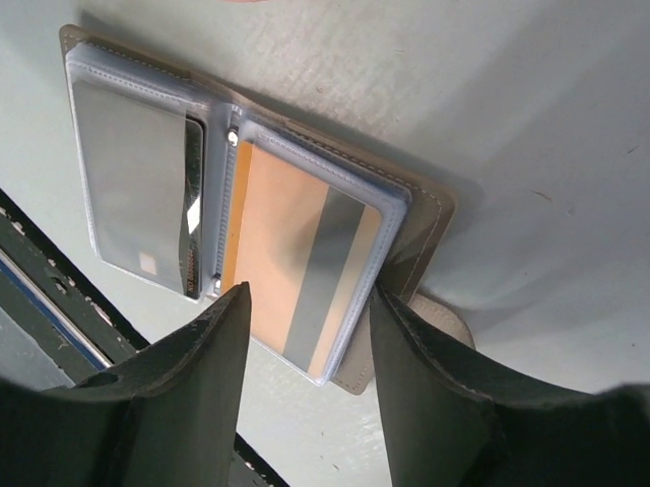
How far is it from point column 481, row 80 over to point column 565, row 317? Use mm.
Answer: 74
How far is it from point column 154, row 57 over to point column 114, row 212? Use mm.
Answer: 67
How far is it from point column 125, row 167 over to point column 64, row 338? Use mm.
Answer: 208
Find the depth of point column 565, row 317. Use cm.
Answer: 13.3
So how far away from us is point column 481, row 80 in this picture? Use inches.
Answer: 4.4
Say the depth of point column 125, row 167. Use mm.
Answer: 167
